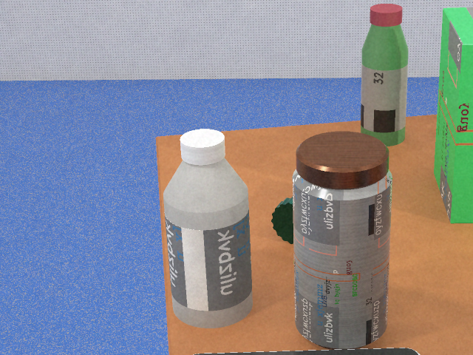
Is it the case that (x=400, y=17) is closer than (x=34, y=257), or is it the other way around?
(x=400, y=17)

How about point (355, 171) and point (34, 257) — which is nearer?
point (355, 171)

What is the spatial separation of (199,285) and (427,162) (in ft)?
1.07

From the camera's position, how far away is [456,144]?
0.77m

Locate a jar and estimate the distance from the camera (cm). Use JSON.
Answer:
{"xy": [341, 239], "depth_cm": 61.3}

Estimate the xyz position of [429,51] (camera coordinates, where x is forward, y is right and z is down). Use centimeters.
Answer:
(327.0, 65.0, -42.6)

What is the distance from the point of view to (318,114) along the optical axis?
3.07 meters

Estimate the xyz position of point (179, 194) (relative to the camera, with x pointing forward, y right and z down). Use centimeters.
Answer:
(65.3, -3.8, 1.2)

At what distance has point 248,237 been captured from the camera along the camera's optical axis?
26.78 inches

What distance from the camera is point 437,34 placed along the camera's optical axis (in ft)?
10.63

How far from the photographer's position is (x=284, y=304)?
2.336ft

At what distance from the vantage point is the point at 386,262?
0.64 m

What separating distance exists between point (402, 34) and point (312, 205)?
352 millimetres

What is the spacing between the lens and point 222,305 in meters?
0.68

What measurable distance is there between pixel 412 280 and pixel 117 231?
5.825 ft

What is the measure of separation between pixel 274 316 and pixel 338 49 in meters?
2.67

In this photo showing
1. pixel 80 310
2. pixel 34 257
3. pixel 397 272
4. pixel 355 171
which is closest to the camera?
pixel 355 171

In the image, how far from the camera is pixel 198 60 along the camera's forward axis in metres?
3.35
